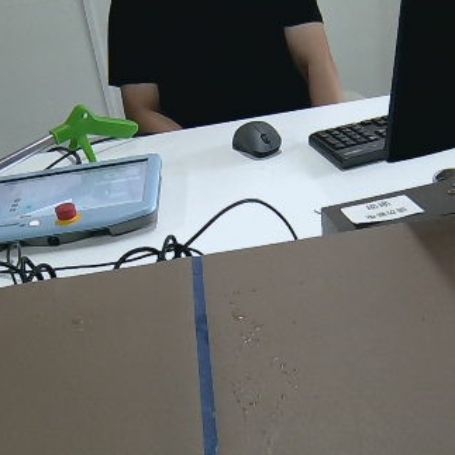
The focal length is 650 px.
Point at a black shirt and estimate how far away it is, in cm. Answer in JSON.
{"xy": [212, 45], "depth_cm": 145.9}
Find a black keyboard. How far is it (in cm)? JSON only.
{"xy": [355, 144], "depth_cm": 103.6}
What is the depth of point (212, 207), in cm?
96.3
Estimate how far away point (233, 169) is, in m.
1.065
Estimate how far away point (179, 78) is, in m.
1.495
